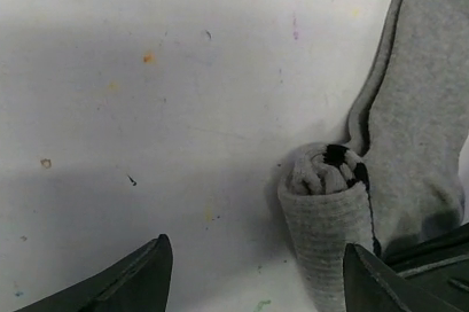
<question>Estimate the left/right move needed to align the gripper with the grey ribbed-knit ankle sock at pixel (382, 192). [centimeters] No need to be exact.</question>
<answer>Should be 5 centimeters to the right.</answer>
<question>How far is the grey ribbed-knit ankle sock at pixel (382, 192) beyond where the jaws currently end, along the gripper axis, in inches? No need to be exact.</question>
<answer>It's 2 inches.</answer>
